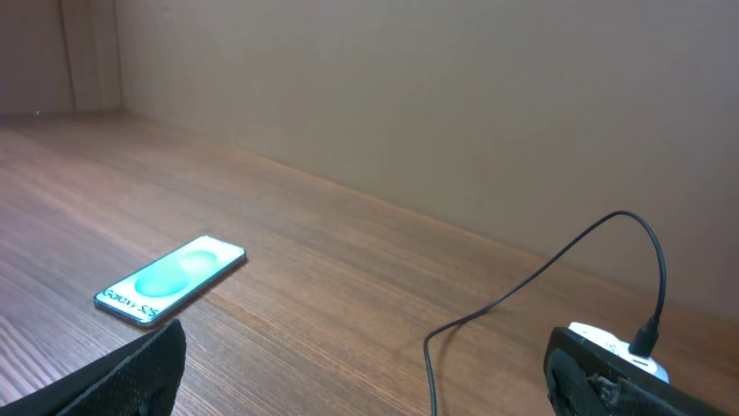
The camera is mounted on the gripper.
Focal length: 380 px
fingers to the phone at (144, 296) forward along the gripper's axis ... 21cm.
left/right shift for the phone at (144, 296) ... Left: 21cm.
